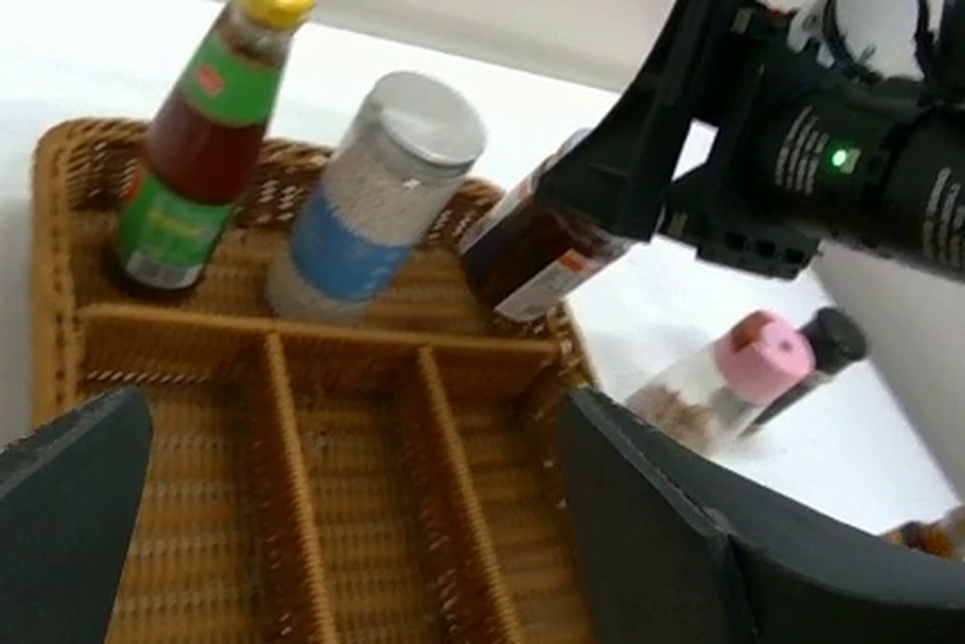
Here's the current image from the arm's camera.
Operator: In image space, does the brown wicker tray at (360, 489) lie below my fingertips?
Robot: yes
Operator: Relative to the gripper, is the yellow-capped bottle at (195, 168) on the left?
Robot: yes
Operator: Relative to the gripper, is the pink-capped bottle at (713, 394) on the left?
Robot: no
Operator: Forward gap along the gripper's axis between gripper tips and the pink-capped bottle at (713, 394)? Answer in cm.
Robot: ~21.2 cm
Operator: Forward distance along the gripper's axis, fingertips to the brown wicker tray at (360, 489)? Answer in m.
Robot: ~0.132 m
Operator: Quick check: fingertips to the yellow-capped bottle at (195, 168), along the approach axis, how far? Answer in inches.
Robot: ~8.4 in
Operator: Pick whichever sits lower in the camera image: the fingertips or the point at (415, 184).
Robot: the fingertips
